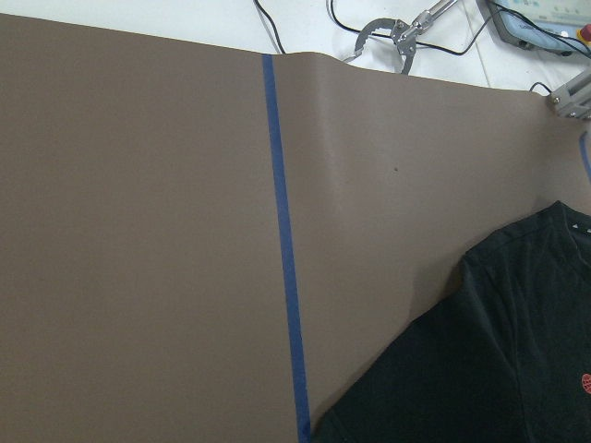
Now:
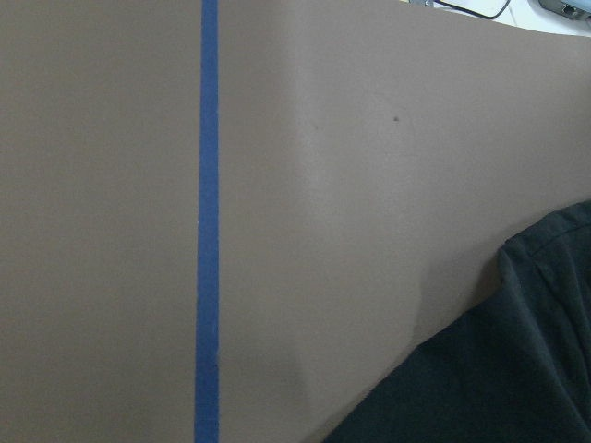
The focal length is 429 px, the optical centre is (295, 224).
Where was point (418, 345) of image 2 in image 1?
[412, 321]
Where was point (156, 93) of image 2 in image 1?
[244, 163]
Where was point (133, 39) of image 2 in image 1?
[224, 123]
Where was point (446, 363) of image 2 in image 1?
[429, 330]
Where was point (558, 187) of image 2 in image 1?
[501, 212]
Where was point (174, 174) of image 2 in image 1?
[262, 219]
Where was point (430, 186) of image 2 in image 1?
[418, 217]
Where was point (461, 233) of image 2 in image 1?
[437, 248]
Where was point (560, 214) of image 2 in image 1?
[502, 231]
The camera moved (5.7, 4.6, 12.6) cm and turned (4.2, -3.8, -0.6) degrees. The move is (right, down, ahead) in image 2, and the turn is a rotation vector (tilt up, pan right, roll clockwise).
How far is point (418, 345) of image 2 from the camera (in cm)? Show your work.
Same point in image 1: (412, 321)
Lens distortion: small
Corrected for the turn = (412, 321) rotated by (-4.2, 3.8, 0.6) degrees = (445, 359)
Disparity in x = 445 − 418 = 27 px
Pixels from centre = 445 − 295 = 150 px
Depth = (focal length × move right − pixels from centre × move ahead) / disparity = (429 × 5.7 − 150 × 12.6) / 27 = (2445.3 − 1890) / 27 = 555.3 / 27 = 20.6 cm
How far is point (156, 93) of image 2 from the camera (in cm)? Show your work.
Same point in image 1: (244, 163)
Lens distortion: small
Corrected for the turn = (244, 163) rotated by (-4.2, 3.8, 0.6) degrees = (273, 195)
Disparity in x = 273 − 156 = 117 px
Pixels from centre = 273 − 295 = -22 px
Depth = (focal length × move right − pixels from centre × move ahead) / disparity = (429 × 5.7 − (-22) × 12.6) / 117 = (2445.3 − (-277.2)) / 117 = 2722.5 / 117 = 23.3 cm
